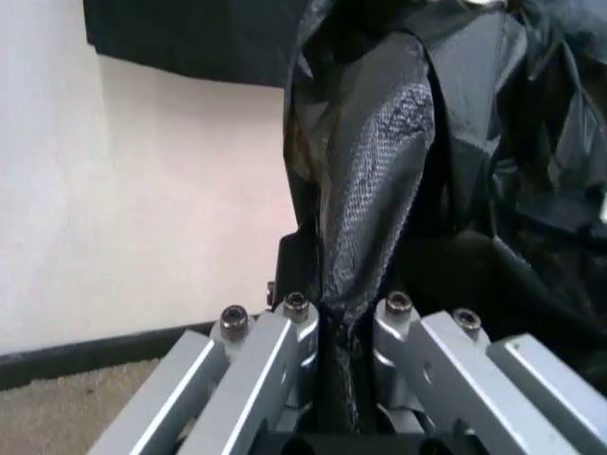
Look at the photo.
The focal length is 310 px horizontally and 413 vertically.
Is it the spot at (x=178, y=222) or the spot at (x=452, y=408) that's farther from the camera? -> The spot at (x=178, y=222)
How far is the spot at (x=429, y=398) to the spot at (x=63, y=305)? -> 52.8 centimetres
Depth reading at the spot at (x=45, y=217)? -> 37.7 centimetres
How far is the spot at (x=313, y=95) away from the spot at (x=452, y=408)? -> 10.3 centimetres
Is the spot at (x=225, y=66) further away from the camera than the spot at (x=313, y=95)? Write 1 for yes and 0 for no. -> 1
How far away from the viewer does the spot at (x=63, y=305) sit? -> 44.1 centimetres
